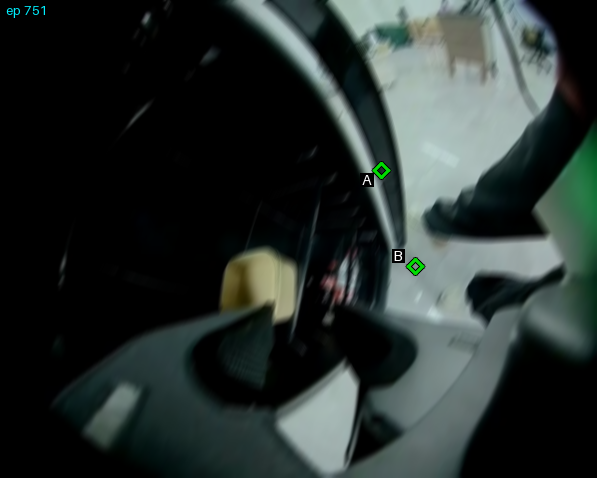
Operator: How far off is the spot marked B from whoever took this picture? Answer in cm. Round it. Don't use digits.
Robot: Fifty-six centimetres.
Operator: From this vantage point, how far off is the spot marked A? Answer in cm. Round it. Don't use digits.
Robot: Twenty-three centimetres.
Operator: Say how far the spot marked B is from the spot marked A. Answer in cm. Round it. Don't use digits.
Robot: Fifty-nine centimetres.
